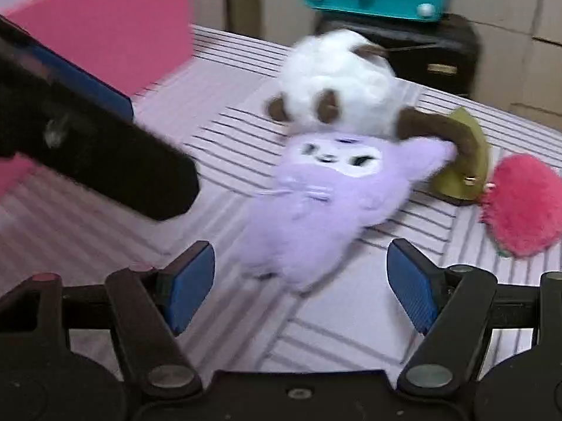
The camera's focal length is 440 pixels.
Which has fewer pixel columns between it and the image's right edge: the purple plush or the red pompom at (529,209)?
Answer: The red pompom.
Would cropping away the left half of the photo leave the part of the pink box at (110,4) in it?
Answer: No.
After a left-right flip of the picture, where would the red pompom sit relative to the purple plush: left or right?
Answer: Left.
